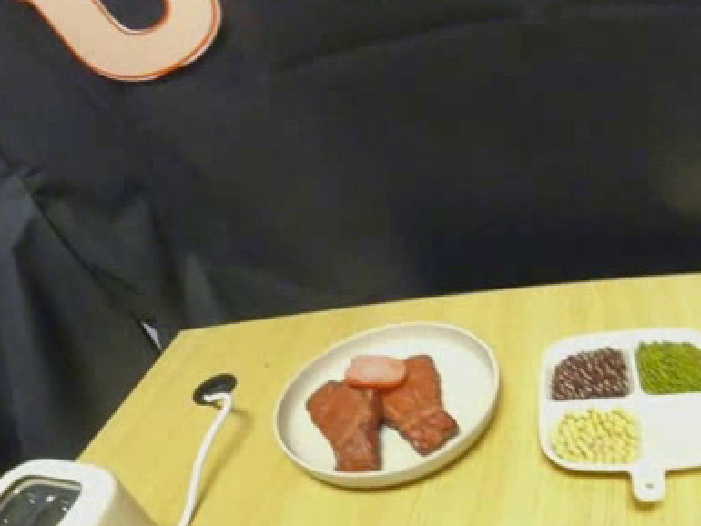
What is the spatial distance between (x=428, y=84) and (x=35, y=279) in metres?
0.750

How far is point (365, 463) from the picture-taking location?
431 mm

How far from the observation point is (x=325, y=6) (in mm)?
636

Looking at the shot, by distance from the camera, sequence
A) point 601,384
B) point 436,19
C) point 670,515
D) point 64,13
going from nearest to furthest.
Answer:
point 670,515, point 601,384, point 436,19, point 64,13

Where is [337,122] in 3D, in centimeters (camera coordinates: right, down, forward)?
(-0.6, -20.0, 73.3)

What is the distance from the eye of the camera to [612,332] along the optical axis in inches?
20.80

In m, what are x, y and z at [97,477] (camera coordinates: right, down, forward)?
(-0.137, 0.133, 0.284)

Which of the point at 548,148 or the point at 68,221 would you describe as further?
the point at 68,221

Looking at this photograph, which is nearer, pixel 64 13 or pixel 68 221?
pixel 64 13

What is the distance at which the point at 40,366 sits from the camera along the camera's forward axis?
90.9 cm

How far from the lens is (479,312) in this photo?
2.088 feet

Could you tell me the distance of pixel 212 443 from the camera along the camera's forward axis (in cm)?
55.2

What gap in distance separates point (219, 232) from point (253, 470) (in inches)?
21.27

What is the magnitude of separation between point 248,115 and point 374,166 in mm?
182

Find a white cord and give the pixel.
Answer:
[203, 461]

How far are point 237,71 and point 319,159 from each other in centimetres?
16.7

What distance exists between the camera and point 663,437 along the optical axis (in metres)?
0.366

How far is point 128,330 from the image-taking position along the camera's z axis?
1.061 meters
